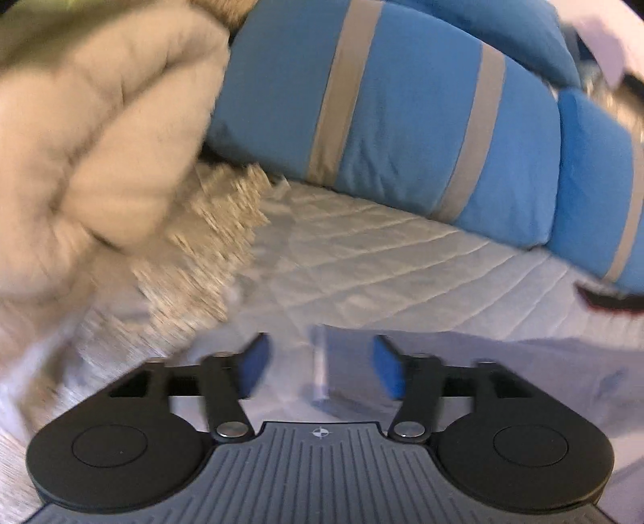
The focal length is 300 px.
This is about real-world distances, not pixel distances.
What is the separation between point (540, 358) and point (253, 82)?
0.45m

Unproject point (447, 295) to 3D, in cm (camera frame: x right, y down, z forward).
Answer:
(13.2, 2.5, 29.4)

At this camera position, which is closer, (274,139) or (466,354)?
(466,354)

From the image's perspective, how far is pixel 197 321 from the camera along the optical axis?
0.21 m

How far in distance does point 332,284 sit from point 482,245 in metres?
0.25

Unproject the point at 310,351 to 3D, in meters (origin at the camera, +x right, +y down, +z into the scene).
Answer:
(-0.008, 0.059, 0.217)

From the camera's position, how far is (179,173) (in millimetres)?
294

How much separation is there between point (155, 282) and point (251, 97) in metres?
0.26

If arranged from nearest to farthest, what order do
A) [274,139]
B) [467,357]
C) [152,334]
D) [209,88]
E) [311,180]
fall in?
1. [152,334]
2. [467,357]
3. [209,88]
4. [274,139]
5. [311,180]

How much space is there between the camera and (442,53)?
0.30m

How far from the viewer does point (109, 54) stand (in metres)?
0.16

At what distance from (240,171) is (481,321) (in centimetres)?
34.8

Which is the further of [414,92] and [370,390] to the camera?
[414,92]

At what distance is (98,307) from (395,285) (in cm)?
26.4

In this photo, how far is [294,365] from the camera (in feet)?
0.67

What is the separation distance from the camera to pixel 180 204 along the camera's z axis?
32.4 cm

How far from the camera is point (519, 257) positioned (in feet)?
1.24

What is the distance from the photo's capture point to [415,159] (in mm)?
358

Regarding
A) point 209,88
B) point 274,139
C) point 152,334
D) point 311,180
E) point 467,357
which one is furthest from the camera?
point 311,180

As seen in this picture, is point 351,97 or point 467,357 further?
point 351,97

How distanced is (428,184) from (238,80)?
0.932 feet

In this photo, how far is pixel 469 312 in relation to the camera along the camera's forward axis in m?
0.28

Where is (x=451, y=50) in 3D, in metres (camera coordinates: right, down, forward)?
(0.178, -0.301, 0.301)
